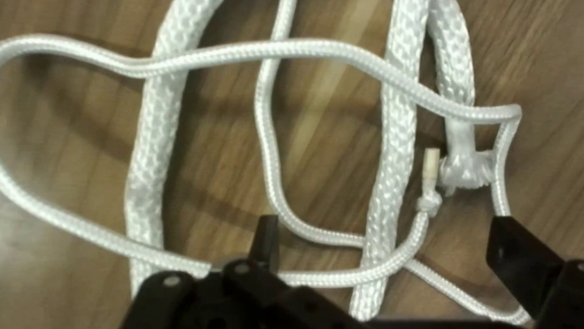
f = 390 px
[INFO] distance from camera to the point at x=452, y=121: 0.165 m.
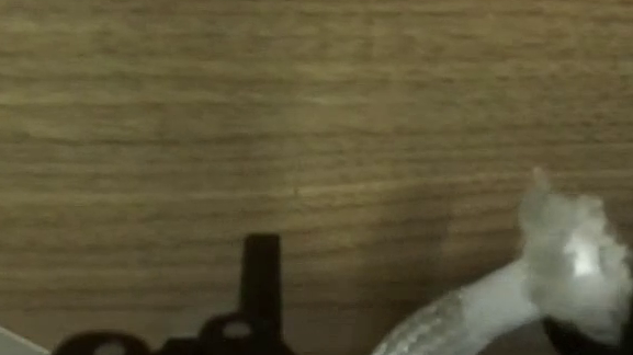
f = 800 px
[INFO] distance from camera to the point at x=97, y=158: 0.162 m.
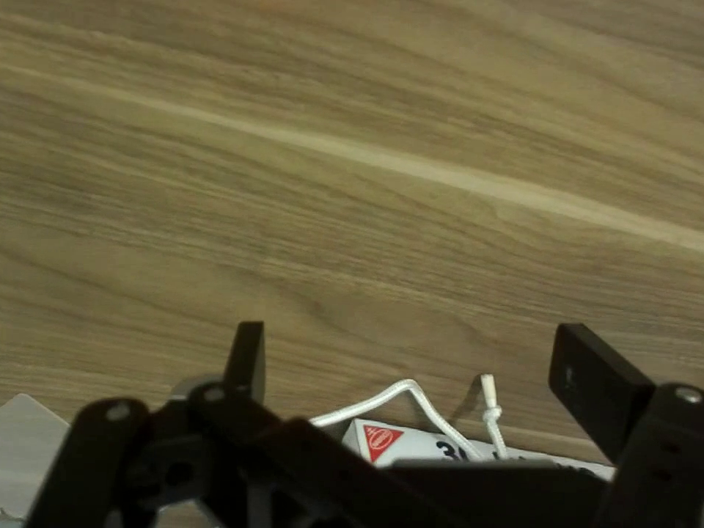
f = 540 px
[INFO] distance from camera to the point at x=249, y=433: 0.097 m.
